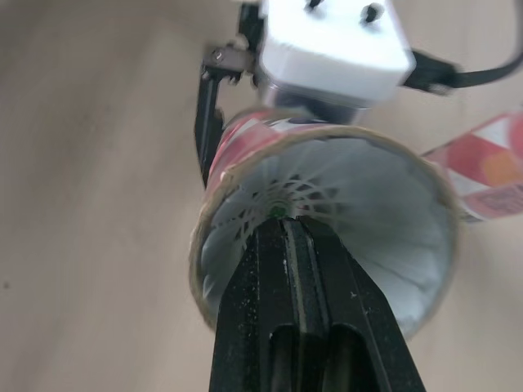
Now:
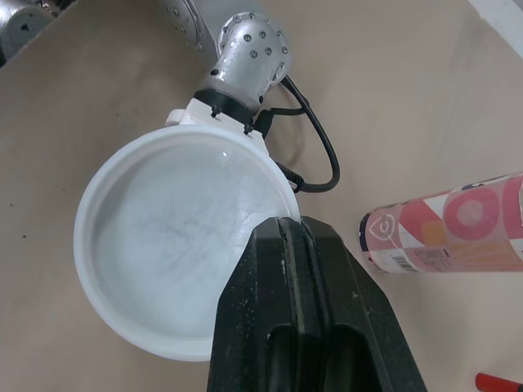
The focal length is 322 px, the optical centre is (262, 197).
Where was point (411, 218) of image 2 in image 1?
[463, 159]
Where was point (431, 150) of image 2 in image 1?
hidden
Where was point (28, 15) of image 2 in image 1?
out of view
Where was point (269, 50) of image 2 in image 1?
moved
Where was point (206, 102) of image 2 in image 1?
moved
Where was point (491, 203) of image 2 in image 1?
out of view
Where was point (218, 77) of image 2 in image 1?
moved
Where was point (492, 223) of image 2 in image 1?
out of view
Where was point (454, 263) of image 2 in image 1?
out of view
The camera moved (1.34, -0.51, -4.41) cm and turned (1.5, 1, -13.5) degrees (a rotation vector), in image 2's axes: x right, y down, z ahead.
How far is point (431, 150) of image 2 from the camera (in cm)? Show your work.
Same point in image 1: hidden, so can't triangulate
Depth by eye ≈ 39.7 cm
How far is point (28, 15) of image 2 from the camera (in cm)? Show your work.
Same point in image 1: out of view, so can't triangulate
Depth by eye ≈ 23.5 cm
